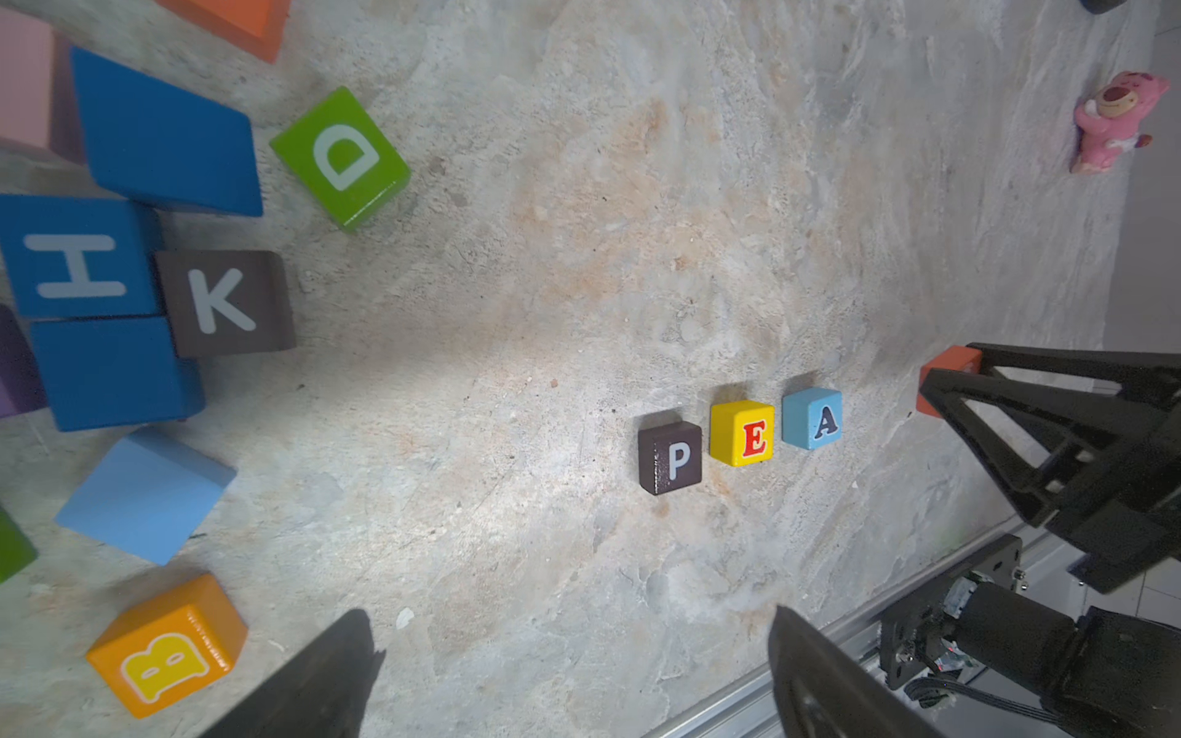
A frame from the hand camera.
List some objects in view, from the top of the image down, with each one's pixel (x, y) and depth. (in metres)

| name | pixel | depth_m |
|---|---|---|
| dark blue block | [149, 139] | 0.110 |
| green letter block | [336, 149] | 0.130 |
| black letter block | [218, 302] | 0.125 |
| dark blue block | [95, 373] | 0.116 |
| light blue block | [812, 417] | 0.241 |
| yellow letter block | [742, 432] | 0.217 |
| black letter block | [670, 457] | 0.206 |
| light blue block | [145, 499] | 0.125 |
| yellow letter block | [168, 647] | 0.130 |

